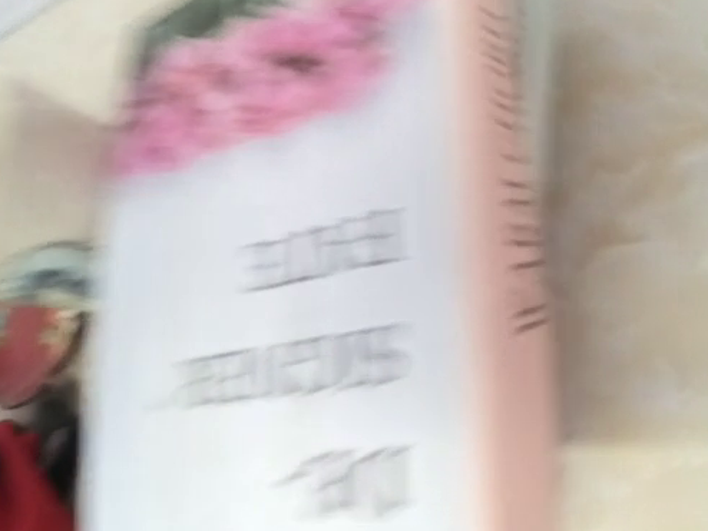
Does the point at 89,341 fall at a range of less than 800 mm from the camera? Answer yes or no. Yes.
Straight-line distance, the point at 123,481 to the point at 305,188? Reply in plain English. 117 mm
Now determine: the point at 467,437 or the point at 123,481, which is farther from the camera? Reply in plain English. Looks like the point at 123,481.
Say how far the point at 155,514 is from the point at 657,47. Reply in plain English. Best guess: 241 mm.
